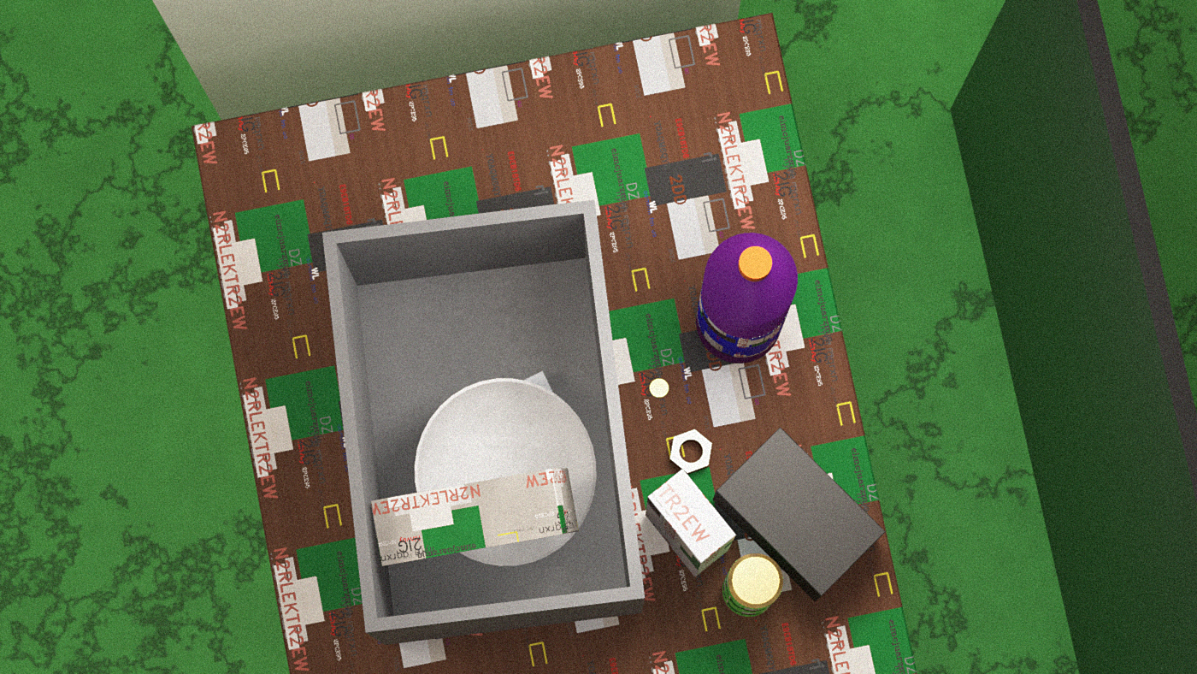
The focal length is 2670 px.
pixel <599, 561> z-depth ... 2.69 m
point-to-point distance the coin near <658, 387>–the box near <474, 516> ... 0.30 m
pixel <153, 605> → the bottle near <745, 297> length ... 1.18 m
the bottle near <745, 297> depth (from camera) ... 2.47 m
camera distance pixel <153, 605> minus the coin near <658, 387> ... 0.62 m
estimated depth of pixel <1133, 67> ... 3.46 m
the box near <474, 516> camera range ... 2.51 m
